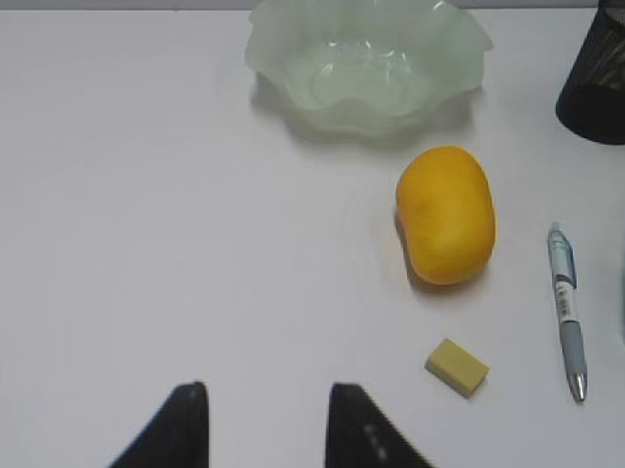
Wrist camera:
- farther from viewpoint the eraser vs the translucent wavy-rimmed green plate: The translucent wavy-rimmed green plate.
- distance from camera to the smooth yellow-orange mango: 43.0 centimetres.
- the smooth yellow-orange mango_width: 6.1 centimetres.
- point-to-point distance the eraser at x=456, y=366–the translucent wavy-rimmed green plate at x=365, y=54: 36.0 centimetres.
